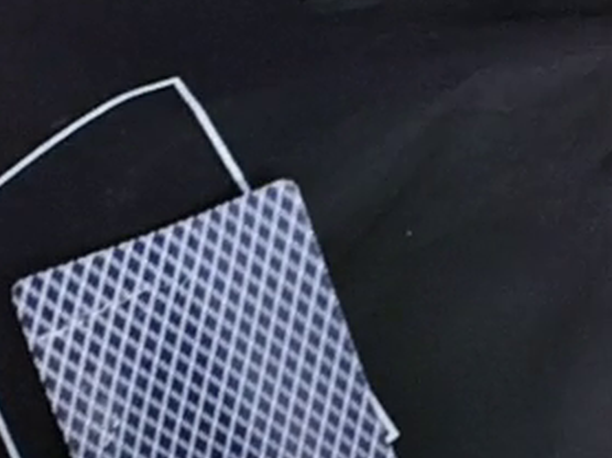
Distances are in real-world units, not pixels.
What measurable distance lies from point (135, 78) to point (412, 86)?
65 millimetres

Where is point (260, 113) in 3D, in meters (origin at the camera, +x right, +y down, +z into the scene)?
(-0.010, -0.026, 0.168)

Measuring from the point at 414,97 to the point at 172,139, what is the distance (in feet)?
0.183

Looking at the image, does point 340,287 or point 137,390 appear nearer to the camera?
point 137,390

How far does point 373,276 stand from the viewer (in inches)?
6.29

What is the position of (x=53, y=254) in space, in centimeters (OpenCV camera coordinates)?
(-5.5, 0.5, 15.7)

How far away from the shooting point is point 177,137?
0.525 feet

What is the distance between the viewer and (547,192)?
0.541 feet

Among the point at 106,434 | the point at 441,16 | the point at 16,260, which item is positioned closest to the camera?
the point at 106,434

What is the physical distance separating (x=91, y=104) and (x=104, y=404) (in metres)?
0.072

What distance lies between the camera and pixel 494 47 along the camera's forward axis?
17.2 cm

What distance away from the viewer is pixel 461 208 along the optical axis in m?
0.164

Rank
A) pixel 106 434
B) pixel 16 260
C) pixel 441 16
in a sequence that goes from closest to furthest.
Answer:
pixel 106 434 → pixel 16 260 → pixel 441 16

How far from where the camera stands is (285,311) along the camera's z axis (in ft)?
0.452

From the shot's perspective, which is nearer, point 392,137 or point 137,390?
point 137,390

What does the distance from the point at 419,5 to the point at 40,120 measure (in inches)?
3.76

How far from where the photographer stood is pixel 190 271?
139 mm

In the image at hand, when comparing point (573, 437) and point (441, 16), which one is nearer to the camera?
point (573, 437)

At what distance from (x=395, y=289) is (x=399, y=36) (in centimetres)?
6.2

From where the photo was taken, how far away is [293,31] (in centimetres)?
17.7

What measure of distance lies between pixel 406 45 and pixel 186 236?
0.240 feet

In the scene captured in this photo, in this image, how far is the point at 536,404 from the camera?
15.2 centimetres

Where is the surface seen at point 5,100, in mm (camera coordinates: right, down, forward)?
(-74, -32, 173)
